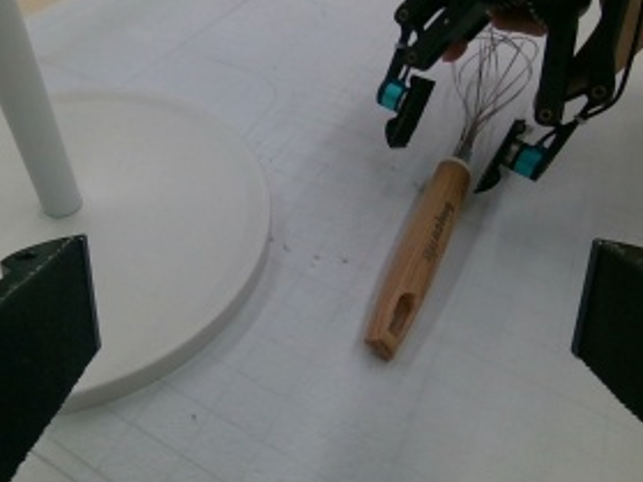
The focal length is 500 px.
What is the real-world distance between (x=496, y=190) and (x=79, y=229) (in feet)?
0.772

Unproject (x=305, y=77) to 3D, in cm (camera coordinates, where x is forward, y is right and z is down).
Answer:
(36.5, -1.2, -12.0)

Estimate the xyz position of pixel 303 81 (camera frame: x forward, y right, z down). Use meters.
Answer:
(0.360, -0.014, -0.115)

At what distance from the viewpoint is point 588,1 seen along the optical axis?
0.741 ft

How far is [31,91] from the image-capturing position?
0.192 m

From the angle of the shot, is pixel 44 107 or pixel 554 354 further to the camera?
pixel 554 354

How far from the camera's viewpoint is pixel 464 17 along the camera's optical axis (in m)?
0.252

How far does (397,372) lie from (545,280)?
100mm

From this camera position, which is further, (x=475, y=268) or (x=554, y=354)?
(x=475, y=268)

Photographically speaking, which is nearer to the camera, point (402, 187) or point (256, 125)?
point (402, 187)

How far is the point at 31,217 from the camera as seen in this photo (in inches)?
9.32

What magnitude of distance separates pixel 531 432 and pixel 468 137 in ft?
0.634

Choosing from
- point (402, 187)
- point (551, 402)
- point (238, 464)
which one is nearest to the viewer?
point (238, 464)

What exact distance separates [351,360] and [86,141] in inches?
7.56

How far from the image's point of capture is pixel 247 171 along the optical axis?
276 mm

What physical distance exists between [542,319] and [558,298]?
0.059 ft

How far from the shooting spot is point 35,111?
0.198 metres

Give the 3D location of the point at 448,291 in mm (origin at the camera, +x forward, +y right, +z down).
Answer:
(252, 62, 25)

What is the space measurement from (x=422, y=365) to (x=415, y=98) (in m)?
0.140

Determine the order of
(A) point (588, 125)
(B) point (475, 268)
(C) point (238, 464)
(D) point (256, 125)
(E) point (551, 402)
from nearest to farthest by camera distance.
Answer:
(C) point (238, 464) < (E) point (551, 402) < (B) point (475, 268) < (D) point (256, 125) < (A) point (588, 125)

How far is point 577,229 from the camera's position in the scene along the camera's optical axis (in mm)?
293

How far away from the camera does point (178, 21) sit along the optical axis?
40.0cm

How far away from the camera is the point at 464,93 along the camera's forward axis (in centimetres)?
37.4
